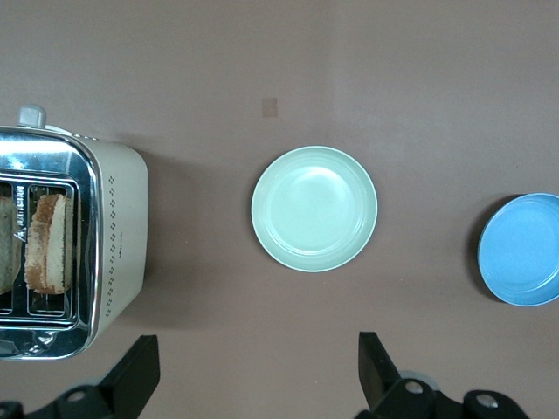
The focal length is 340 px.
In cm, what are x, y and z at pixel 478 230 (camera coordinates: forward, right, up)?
(58.2, 33.9, -2.9)

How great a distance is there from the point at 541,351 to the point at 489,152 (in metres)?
0.39

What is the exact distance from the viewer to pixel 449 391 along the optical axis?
2.034 feet

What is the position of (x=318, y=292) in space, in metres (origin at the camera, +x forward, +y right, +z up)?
(0.575, 0.061, -0.135)

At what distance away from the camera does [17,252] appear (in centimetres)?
35.4

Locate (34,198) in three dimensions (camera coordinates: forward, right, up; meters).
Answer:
(0.352, -0.260, 0.015)

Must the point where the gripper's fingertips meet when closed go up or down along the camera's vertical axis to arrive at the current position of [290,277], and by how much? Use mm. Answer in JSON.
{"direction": "down", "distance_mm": 45}

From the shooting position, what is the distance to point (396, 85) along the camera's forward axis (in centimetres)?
54.2

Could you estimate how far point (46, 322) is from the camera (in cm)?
36.7

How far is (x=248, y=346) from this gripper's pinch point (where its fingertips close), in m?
0.45

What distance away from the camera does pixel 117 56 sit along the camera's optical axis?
50.3cm

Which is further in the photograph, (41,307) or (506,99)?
(506,99)

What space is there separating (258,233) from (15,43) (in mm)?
451

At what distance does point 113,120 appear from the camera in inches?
20.22

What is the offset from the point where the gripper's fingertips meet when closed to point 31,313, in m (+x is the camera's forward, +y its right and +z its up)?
(0.201, -0.263, -0.047)

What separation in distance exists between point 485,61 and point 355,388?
60.0 cm

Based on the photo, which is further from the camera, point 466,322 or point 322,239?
point 466,322

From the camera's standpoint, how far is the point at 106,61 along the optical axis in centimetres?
50.2

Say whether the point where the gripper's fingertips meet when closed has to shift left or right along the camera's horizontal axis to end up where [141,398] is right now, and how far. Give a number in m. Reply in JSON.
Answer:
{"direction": "left", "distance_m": 0.045}

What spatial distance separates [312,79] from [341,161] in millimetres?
136

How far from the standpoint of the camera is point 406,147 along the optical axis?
55.6cm

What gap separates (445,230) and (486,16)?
353 mm

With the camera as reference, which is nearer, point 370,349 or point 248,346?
point 370,349

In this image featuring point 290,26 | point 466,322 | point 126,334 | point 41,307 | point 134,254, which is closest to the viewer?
point 41,307

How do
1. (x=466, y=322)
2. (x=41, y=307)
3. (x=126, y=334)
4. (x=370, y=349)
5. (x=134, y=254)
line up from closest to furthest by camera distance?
(x=370, y=349) < (x=41, y=307) < (x=134, y=254) < (x=126, y=334) < (x=466, y=322)

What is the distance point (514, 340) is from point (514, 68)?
0.48 m

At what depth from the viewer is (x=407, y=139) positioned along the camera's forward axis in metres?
0.55
